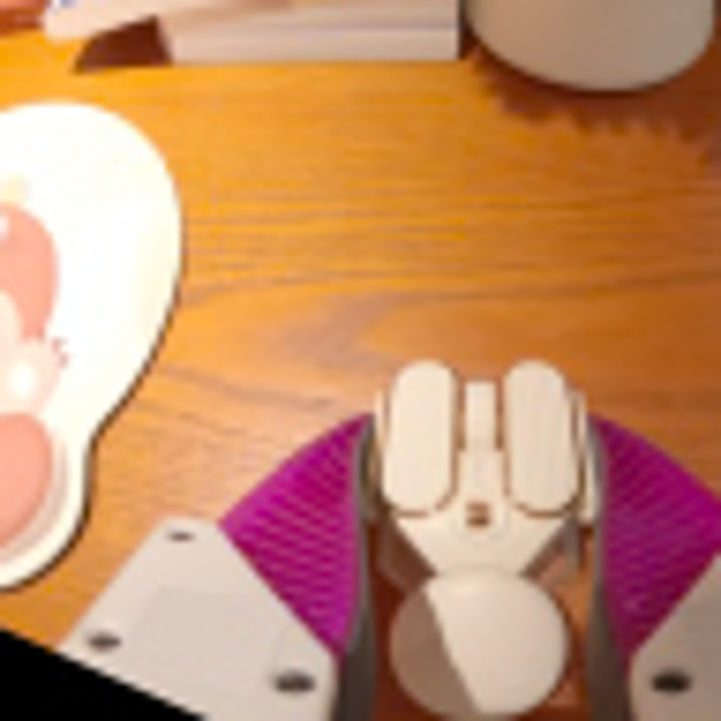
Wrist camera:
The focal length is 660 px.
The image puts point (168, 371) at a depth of 24.1 centimetres.
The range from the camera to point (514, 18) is 24.8 centimetres.
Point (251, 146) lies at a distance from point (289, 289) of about 7.8 centimetres.
